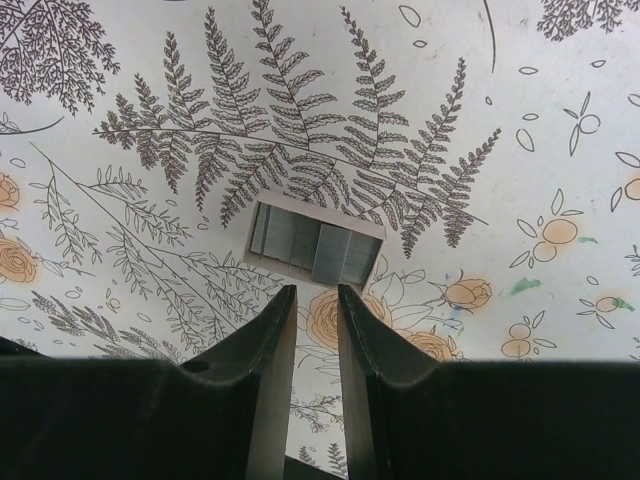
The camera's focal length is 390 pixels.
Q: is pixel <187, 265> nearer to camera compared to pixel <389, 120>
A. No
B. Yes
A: A
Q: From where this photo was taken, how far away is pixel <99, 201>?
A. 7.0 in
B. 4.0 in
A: A
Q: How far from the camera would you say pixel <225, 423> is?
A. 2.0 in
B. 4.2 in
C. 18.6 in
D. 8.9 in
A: A
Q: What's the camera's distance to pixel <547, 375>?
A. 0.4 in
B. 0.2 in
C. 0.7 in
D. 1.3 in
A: D
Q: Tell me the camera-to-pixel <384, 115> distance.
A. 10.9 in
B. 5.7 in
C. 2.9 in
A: B
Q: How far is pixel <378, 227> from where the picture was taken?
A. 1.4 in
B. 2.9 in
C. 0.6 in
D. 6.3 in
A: D
